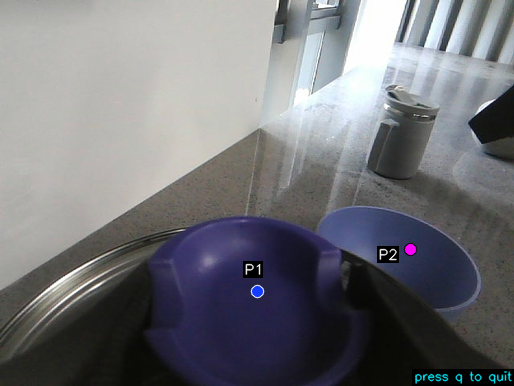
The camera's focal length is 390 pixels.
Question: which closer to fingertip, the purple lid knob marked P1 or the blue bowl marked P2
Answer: The purple lid knob

